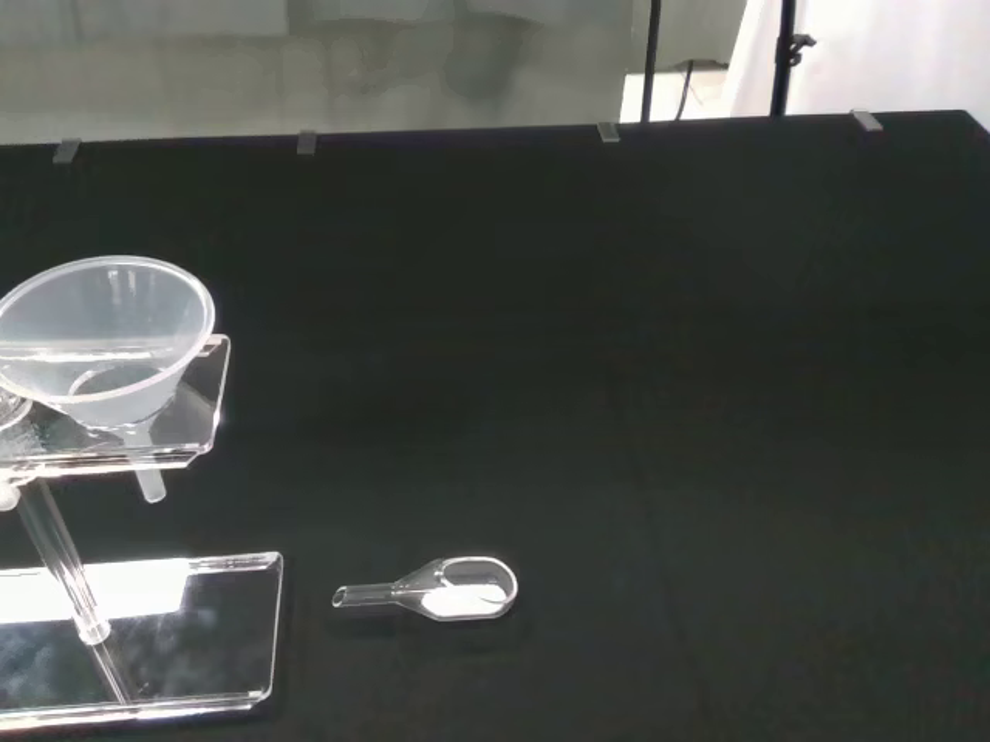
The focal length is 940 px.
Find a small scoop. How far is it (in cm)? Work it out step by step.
Position in the image: (441, 588)
Edges: (339, 588), (517, 588)
Apparent size = 517 - 339 = 178 px
Actual size ≈ 10.4 cm
Distance = focal length · actual size / apparent size = 940 · 10.4 / 178 = 54.9 cm
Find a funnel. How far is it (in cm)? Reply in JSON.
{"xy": [107, 342], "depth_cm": 42.4}
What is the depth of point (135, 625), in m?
0.537
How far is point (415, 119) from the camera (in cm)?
104.5
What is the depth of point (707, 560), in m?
0.582
